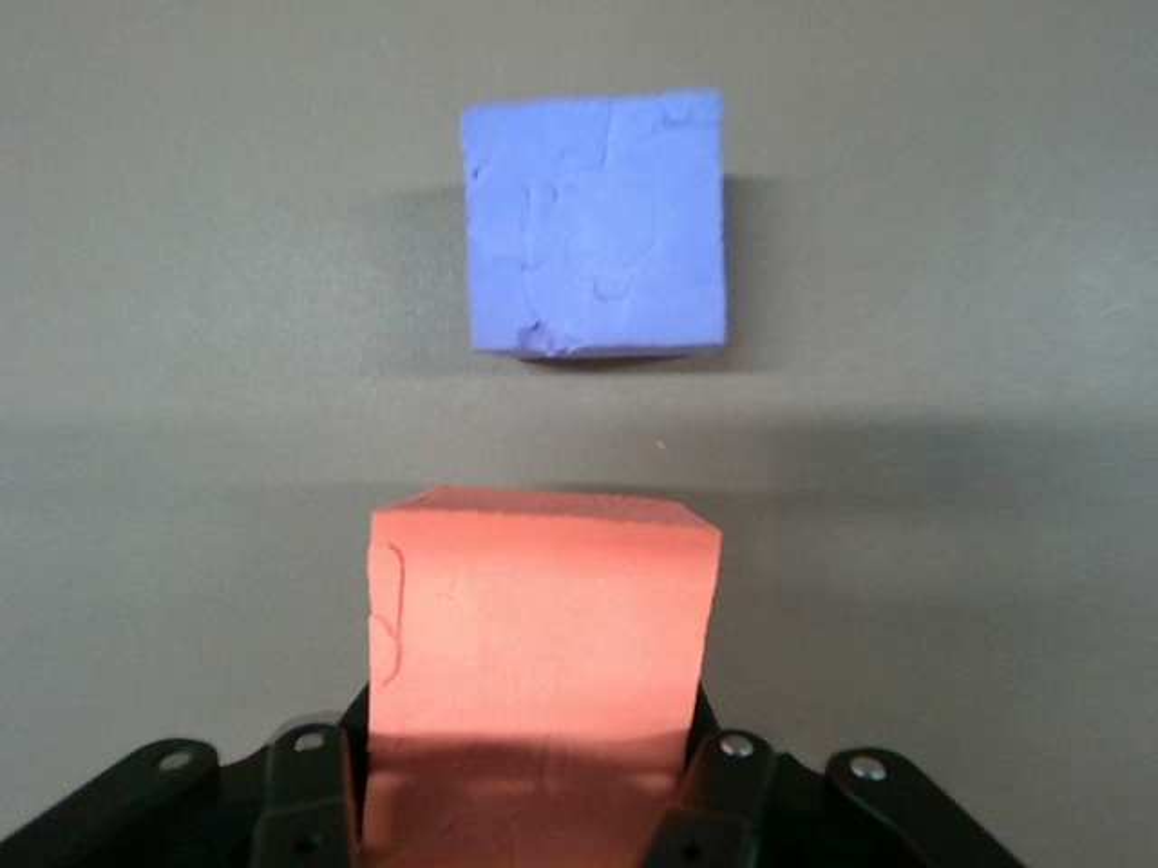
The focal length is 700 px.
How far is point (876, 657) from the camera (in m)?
0.229
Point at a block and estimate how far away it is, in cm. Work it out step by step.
Pixel: (592, 194)
Edge pixels: (468, 228), (723, 222)
Apparent size = sqrt((723 - 468)**2 + (228 - 222)**2) = 255 px
Real size ~ 6.1 cm
Distance from the camera = focal length * real size / apparent size = 700 * 6.1 / 255 = 16.7 cm
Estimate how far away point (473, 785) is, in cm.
11.8
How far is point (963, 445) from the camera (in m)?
0.221
